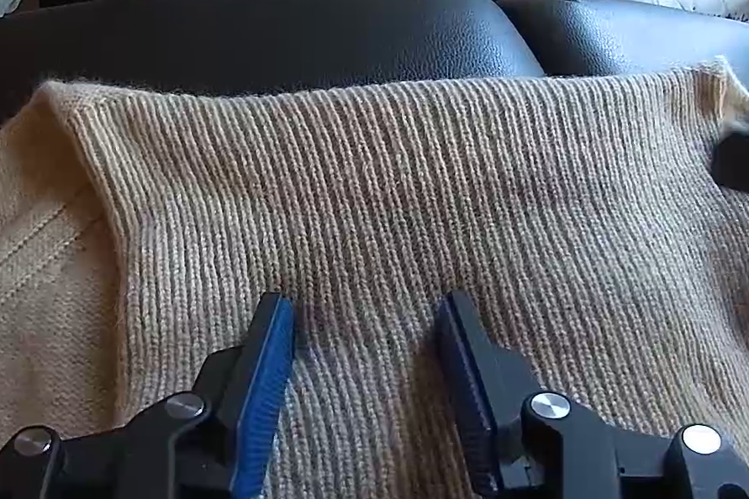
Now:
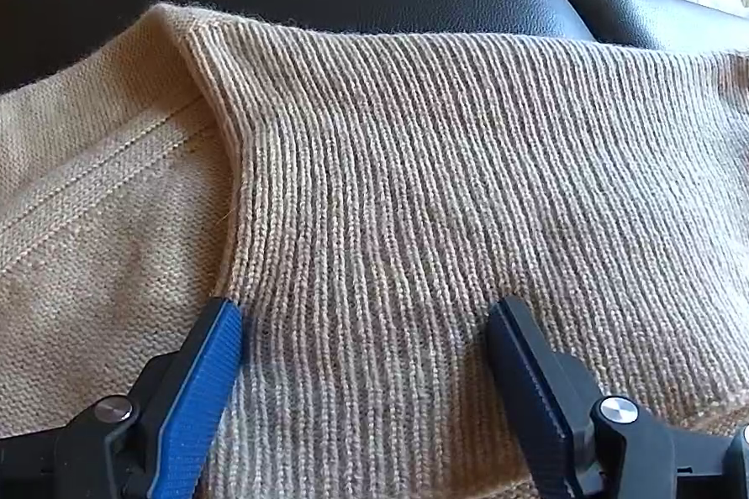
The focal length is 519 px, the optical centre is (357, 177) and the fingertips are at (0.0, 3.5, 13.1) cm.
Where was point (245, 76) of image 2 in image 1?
[133, 161]
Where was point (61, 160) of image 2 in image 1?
out of view
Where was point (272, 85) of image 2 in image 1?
[161, 169]
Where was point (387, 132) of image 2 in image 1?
[281, 222]
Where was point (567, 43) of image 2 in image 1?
[497, 82]
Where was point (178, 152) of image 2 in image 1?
[69, 251]
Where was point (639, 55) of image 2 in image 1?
[583, 84]
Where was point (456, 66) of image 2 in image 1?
[363, 128]
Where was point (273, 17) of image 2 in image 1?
[165, 85]
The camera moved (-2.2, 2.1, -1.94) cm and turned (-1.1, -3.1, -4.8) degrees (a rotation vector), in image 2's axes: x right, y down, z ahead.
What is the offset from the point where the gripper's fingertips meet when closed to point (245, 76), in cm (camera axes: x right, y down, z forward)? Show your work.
Same point in image 1: (133, 161)
Lens distortion: too large to triangulate
Estimated depth: about 16.6 cm
Right of the camera = (x - centre x) * depth / focal length = (245 - 357) * 16.6 / 519 = -3.6 cm
Down from the camera = (y - centre y) * depth / focal length = (76 - 177) * 16.6 / 519 = -3.2 cm
From the fingertips = (right, down, depth) - fingertips = (-3.6, -3.2, 16.6) - (0.0, 3.5, 13.1) = (-3.6, -6.7, 3.5) cm
Between the fingers? no
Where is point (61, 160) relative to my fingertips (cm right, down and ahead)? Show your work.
Same point in image 1: out of view, so can't triangulate
Estimated depth: about 15.8 cm
Right of the camera: about -10.2 cm
Down from the camera: about -0.6 cm
From the fingertips = (right, down, depth) - fingertips = (-10.2, -0.6, 15.8) - (0.0, 3.5, 13.1) = (-10.2, -4.1, 2.7) cm
Between the fingers? no
